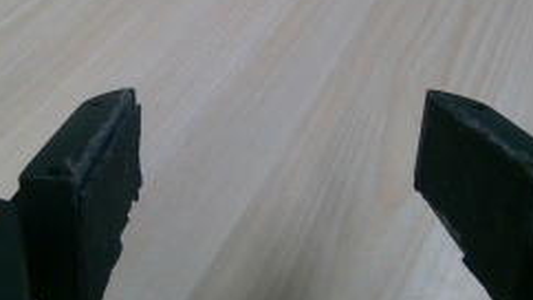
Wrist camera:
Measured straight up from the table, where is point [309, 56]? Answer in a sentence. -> Point [309, 56] is 0.000 m above the table.
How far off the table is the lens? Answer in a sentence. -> The lens's height over the table is 0.139 m.
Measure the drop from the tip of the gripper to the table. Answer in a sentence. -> To bring its tips level with the table, the hand must descend 0.045 m.
